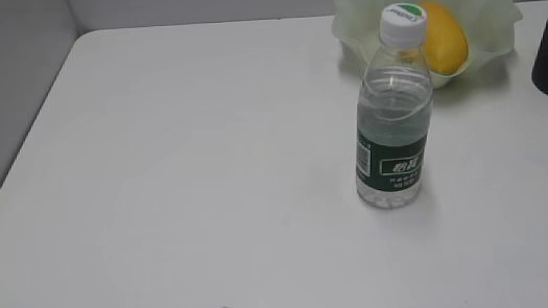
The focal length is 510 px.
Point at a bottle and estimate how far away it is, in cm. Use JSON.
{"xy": [396, 88], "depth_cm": 37.5}
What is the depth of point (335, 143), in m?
0.518
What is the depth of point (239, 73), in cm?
60.3
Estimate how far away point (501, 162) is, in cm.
49.3
